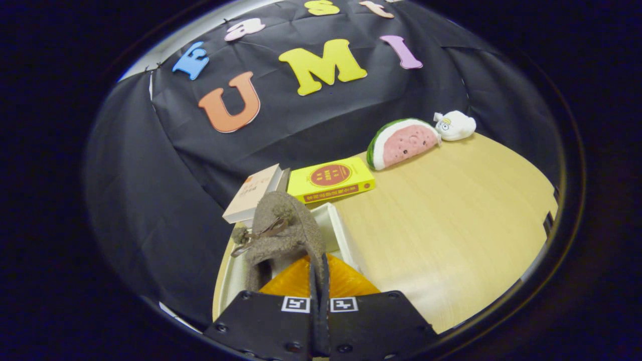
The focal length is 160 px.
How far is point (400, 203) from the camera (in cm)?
39.4
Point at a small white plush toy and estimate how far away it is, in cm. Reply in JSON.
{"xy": [455, 126], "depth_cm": 44.3}
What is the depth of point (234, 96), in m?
0.588
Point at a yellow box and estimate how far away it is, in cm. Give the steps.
Pixel: (322, 182)
Opposite edges: (287, 189), (370, 171)
Size in pixels = sqrt((370 - 287)^2 + (189 - 171)^2) = 85 px
True size ≈ 27.0 cm
Depth = focal length * true size / size in pixels = 160 * 27.0 / 85 = 50.8 cm
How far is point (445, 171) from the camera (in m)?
0.404
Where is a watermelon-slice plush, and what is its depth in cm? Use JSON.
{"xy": [407, 137], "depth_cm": 47.5}
